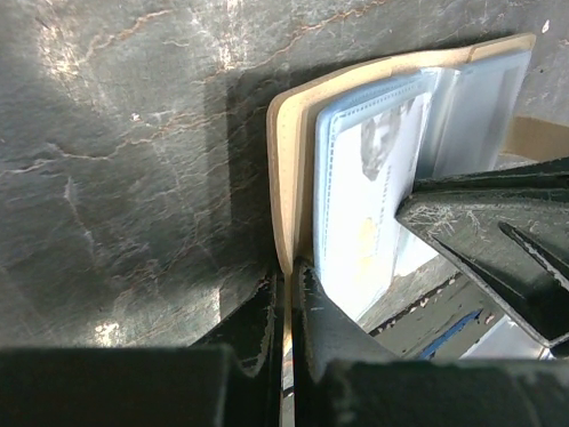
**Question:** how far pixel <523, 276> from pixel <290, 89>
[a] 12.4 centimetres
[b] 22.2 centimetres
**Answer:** [a] 12.4 centimetres

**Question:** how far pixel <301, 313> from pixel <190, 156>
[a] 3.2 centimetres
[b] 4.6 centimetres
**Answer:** [b] 4.6 centimetres

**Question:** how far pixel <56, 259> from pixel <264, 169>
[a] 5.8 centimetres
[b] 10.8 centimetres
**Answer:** [a] 5.8 centimetres

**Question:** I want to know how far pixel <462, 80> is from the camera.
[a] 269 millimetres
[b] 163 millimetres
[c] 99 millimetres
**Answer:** [b] 163 millimetres

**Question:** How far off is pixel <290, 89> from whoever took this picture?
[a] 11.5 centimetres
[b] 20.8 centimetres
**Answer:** [a] 11.5 centimetres

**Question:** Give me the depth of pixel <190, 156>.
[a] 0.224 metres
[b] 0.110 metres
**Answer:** [b] 0.110 metres

